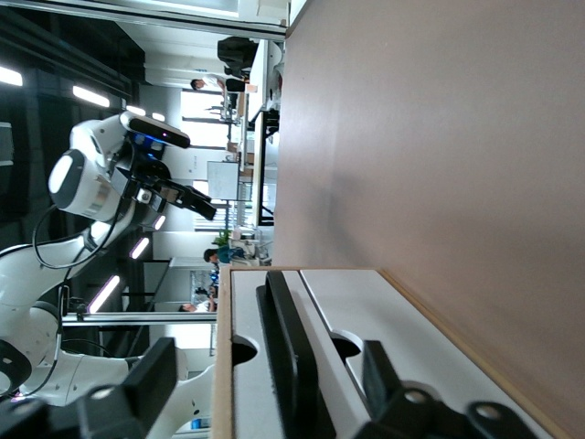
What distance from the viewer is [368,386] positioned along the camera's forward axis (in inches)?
5.45

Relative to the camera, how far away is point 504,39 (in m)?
0.264

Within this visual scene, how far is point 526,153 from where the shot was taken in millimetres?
241

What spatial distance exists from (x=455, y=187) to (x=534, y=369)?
0.512 feet

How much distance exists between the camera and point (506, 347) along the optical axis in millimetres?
250

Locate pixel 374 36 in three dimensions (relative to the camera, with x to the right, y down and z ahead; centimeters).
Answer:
(11.4, -26.6, 50.5)

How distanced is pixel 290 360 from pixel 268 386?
0.073 ft

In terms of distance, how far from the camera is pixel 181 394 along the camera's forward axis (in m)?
0.755

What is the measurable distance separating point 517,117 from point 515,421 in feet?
0.730

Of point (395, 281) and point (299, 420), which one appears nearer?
point (299, 420)

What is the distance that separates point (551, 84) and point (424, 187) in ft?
0.512

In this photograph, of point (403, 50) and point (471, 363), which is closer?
point (471, 363)

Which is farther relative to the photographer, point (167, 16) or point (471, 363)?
point (167, 16)

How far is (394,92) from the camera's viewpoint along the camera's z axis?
1.441ft

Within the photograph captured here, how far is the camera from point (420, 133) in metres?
0.378

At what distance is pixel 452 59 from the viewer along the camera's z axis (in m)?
0.324

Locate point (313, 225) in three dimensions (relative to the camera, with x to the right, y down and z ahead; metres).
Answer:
(0.043, 0.011, 0.844)
